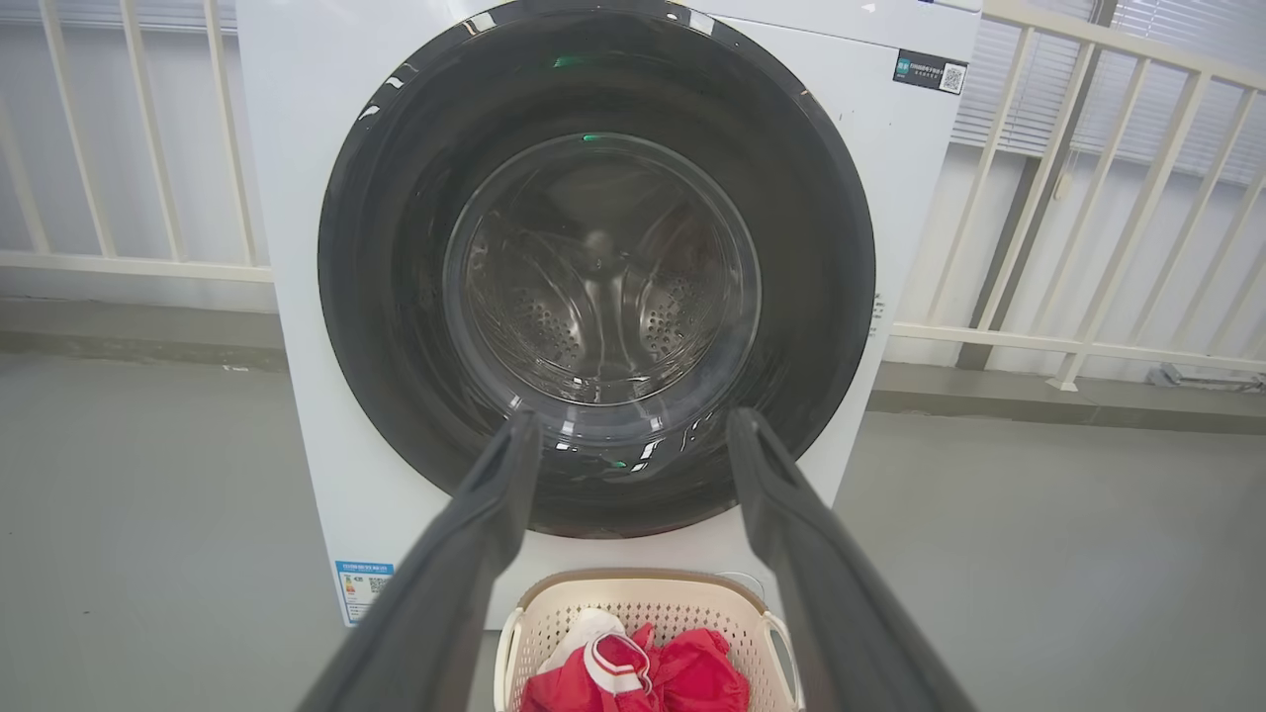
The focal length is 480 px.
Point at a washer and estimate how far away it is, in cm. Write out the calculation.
Pixel: (595, 191)
Opposite edges: (281, 313), (892, 313)
Apparent span = 892 - 281 = 611 px
Real span: about 58.6 cm
Depth = focal length * real span / apparent span = 480 * 58.6 / 611 = 46.0 cm
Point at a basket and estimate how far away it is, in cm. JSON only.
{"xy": [675, 599], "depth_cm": 56.4}
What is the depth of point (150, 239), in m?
1.082
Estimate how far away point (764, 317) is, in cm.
44.6
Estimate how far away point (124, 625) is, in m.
0.563
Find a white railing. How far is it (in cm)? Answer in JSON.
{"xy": [1065, 31], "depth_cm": 103.3}
